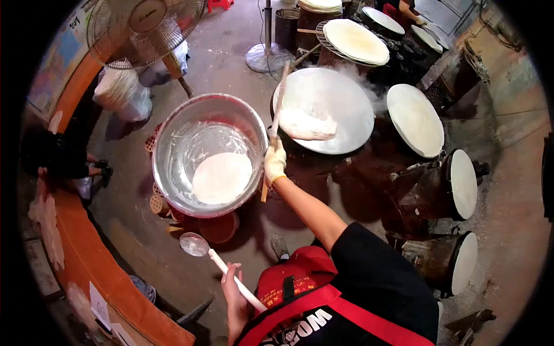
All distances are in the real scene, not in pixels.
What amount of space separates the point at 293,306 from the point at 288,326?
0.042 metres

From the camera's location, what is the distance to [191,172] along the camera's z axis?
754mm

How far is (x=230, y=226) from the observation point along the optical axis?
3.334ft

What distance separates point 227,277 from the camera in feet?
1.224

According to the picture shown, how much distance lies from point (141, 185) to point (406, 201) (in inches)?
82.13

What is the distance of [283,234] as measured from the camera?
1.202 meters

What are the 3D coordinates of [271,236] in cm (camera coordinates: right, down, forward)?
(-11.9, 41.4, 120.6)

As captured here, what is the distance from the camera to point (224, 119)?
0.794 metres

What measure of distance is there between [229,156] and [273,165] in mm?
391

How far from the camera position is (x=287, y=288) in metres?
0.419

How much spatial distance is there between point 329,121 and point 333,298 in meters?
0.507

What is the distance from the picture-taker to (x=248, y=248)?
1.227 meters

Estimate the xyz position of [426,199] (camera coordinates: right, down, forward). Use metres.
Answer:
(0.815, 0.130, 0.804)

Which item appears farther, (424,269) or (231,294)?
(424,269)

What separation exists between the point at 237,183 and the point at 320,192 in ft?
2.532

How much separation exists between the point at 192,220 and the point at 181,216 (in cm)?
16.9

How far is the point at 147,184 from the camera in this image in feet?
3.841

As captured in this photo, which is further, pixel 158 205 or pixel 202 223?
pixel 202 223

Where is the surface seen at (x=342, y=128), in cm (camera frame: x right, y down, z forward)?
(18.4, -16.7, 56.5)

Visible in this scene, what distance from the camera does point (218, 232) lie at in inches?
39.14
